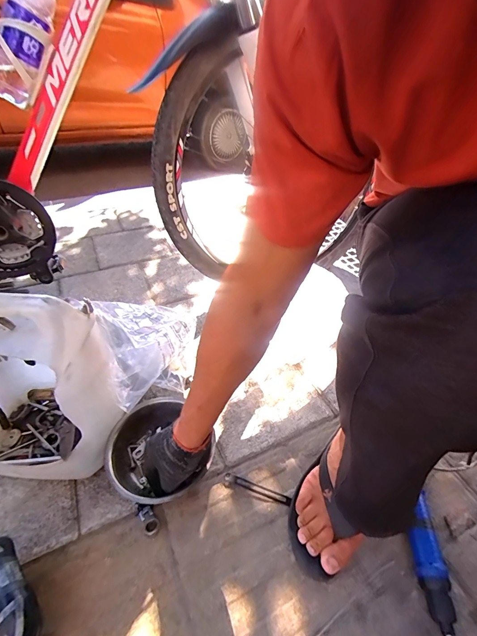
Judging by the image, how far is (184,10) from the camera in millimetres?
1942

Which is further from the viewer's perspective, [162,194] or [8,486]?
[162,194]

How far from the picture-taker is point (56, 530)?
513mm

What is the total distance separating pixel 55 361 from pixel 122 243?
853 millimetres

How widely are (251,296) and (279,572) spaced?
425 millimetres

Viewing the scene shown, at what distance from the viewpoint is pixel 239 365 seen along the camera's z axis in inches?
16.43

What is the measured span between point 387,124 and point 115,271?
975 mm

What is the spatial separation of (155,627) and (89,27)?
92.6 cm

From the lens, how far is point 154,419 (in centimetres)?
63.3

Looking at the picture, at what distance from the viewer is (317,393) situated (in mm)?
713

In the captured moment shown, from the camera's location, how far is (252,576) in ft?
1.573

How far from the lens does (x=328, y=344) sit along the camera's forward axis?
2.695 feet

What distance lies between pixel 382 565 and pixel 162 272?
0.888 metres

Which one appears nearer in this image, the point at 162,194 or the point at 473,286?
the point at 473,286

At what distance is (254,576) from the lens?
479 mm

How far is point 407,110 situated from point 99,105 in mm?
1993

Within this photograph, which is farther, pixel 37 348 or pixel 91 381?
pixel 91 381

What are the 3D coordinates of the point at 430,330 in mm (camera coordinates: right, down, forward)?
(95, 6, 156)

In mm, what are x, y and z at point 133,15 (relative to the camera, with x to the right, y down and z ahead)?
(-555, -1597, 1624)

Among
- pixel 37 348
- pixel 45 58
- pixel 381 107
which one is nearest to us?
pixel 381 107

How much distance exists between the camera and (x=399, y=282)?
0.180 meters

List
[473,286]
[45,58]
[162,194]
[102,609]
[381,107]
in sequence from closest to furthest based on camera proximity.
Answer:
[473,286] < [381,107] < [102,609] < [45,58] < [162,194]

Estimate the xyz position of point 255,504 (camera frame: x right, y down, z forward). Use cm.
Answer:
(2.9, 31.7, 55.1)
